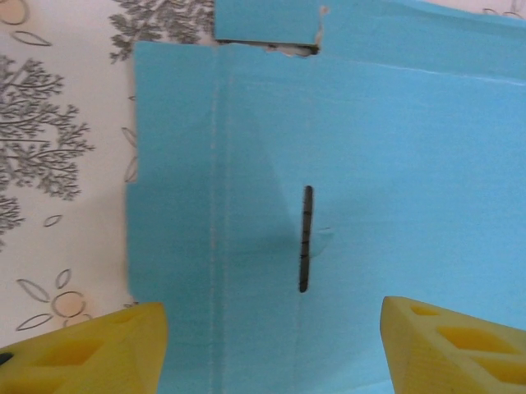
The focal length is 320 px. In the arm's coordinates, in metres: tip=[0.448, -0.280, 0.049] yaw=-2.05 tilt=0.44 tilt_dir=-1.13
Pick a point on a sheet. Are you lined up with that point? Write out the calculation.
Sheet: at (370, 164)
Going straight down, the gripper lands at: (250, 280)
Error right in the picture ≈ 0.050 m
Error up in the picture ≈ 0.043 m
Picture right, in the arm's axes = (cos(yaw), sin(yaw)) = (cos(-2.05), sin(-2.05)) = (-0.461, -0.887)
Picture up, in the arm's axes = (-sin(yaw), cos(yaw)) = (0.887, -0.461)
Move = error right × picture right + error up × picture up = 0.050 × (-0.461, -0.887) + 0.043 × (0.887, -0.461) = (0.015, -0.064) m
Goal = tip + move = (0.448, -0.280) + (0.015, -0.064) = (0.463, -0.344) m
Length of the move = √(0.015² + (-0.064)²) = 0.066 m
Lined up (within 0.02 m)? 0.066 ≥ 0.02, so no
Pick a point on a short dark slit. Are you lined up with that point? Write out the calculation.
Short dark slit: at (304, 238)
Going straight down, the gripper lands at: (250, 280)
Error right in the picture ≈ 0.022 m
Error up in the picture ≈ 0.015 m
Picture right, in the arm's axes = (cos(yaw), sin(yaw)) = (cos(-2.05), sin(-2.05)) = (-0.461, -0.887)
Picture up, in the arm's axes = (-sin(yaw), cos(yaw)) = (0.887, -0.461)
Move = error right × picture right + error up × picture up = 0.022 × (-0.461, -0.887) + 0.015 × (0.887, -0.461) = (0.003, -0.026) m
Goal = tip + move = (0.448, -0.280) + (0.003, -0.026) = (0.451, -0.306) m
Length of the move = √(0.003² + (-0.026)²) = 0.026 m
Lined up (within 0.02 m)? 0.026 ≥ 0.02, so no
